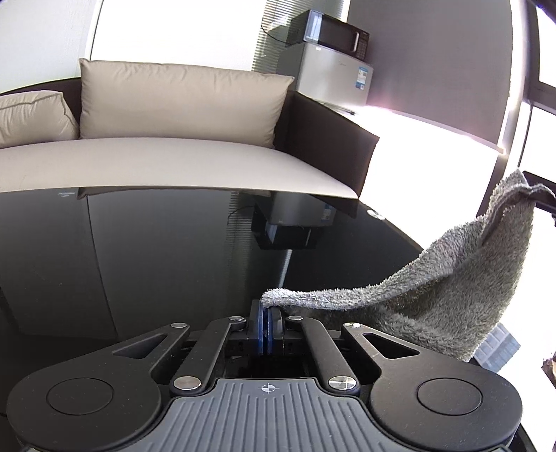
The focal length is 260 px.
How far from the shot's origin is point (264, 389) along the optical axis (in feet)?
0.19

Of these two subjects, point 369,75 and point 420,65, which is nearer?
point 420,65

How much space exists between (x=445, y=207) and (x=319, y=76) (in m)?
1.00

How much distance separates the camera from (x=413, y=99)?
1.20 meters

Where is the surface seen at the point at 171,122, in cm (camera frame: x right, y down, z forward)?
(-44.4, -44.5, 99.5)

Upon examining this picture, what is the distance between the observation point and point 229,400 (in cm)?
5.3

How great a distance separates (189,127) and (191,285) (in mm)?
994

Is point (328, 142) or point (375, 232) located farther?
point (328, 142)

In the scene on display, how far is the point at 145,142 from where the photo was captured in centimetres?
84.2

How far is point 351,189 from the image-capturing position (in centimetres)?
86.4

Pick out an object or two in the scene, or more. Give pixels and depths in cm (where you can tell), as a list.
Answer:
- black glass table (137,251)
- grey fluffy towel (450,300)
- beige sofa (165,166): 63.2 cm

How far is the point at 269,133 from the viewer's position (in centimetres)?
122.3

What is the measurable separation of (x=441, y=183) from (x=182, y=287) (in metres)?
1.33

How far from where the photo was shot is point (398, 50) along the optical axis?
1215mm

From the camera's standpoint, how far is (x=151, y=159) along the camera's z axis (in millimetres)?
664

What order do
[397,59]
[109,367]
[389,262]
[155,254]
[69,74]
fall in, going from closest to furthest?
[109,367] < [155,254] < [389,262] < [69,74] < [397,59]

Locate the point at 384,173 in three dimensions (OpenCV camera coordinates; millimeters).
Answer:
(661, -333, 1523)

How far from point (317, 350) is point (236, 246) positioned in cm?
21.8
